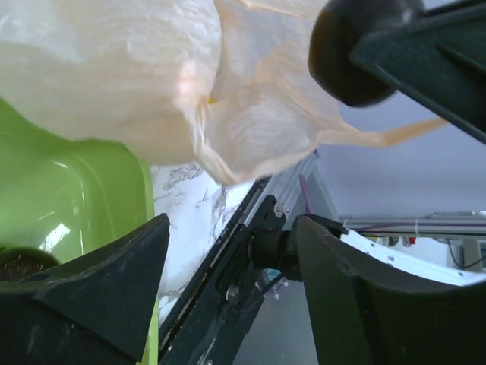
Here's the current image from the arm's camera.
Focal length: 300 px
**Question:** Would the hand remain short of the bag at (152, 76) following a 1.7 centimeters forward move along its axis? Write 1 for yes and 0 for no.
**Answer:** 1

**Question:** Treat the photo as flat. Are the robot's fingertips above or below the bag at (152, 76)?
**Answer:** below

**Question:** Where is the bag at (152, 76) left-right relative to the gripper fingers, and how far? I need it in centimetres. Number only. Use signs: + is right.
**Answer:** -3.5

